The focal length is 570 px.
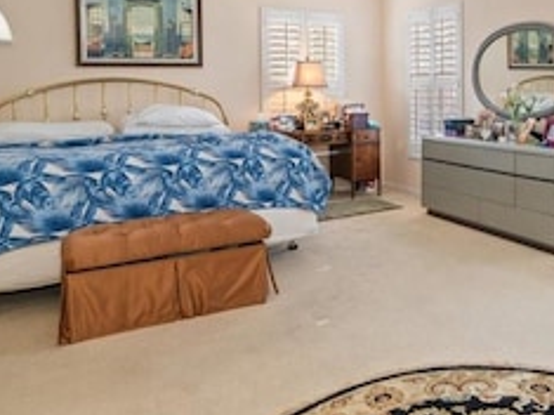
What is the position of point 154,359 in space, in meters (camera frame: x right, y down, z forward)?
(-0.53, 0.69, 3.18)

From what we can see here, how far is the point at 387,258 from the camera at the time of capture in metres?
4.36

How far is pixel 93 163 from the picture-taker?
3.96 m

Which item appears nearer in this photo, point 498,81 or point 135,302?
point 135,302

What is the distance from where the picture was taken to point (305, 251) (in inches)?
186

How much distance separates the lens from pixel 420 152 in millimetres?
5926

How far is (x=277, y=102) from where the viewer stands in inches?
264

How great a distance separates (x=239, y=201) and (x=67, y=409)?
176 centimetres

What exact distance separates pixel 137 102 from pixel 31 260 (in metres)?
2.68

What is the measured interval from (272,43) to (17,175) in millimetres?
3488

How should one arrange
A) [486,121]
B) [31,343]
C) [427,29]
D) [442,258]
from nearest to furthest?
[31,343]
[442,258]
[486,121]
[427,29]

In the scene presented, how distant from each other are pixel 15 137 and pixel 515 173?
4.03m

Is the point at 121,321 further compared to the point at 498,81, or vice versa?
the point at 498,81

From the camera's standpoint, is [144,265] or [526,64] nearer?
[144,265]

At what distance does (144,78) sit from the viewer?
6.15 metres

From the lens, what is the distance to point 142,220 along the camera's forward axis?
3905 mm

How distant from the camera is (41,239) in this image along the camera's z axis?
383 cm

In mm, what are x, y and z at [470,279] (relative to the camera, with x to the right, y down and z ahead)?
(1321, 470, 3774)

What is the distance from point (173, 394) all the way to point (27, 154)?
216cm

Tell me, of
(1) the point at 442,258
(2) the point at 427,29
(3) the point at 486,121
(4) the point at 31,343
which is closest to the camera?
(4) the point at 31,343

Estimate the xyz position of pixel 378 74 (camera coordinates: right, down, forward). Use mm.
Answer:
(1335, -1721, 7053)

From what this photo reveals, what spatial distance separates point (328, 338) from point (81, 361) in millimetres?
1182

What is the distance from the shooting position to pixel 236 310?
3713 millimetres
